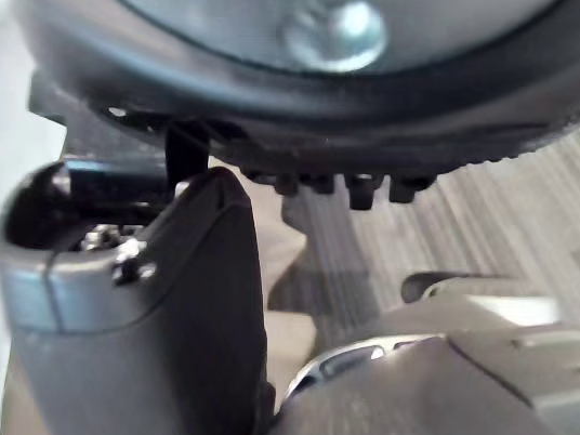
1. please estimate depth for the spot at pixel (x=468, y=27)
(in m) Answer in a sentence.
The spot at pixel (x=468, y=27) lies at roughly 0.043 m from the camera.
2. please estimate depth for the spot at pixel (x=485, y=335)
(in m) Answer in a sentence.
The spot at pixel (x=485, y=335) lies at roughly 0.080 m from the camera.
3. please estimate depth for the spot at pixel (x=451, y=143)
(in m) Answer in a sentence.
The spot at pixel (x=451, y=143) lies at roughly 0.059 m from the camera.
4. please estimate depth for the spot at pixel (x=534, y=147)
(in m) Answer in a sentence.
The spot at pixel (x=534, y=147) lies at roughly 0.063 m from the camera.
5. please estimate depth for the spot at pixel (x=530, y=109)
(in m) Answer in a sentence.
The spot at pixel (x=530, y=109) lies at roughly 0.051 m from the camera.
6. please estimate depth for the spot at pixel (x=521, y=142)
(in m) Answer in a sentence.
The spot at pixel (x=521, y=142) lies at roughly 0.058 m from the camera.
